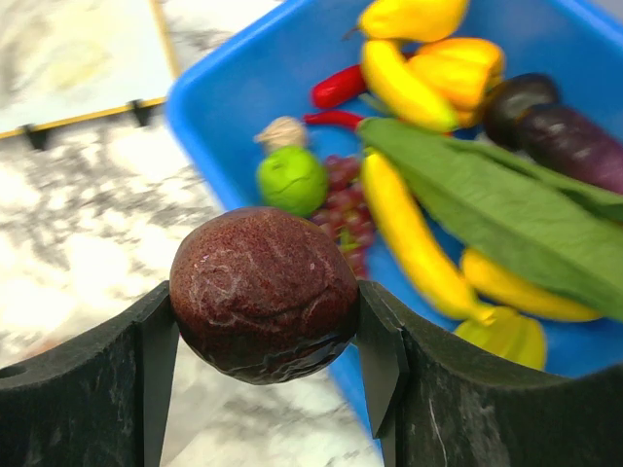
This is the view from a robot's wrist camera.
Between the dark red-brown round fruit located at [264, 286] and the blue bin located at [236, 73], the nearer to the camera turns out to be the dark red-brown round fruit.
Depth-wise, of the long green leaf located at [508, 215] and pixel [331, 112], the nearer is the long green leaf located at [508, 215].
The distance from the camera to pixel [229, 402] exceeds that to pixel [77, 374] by 32 centimeters.
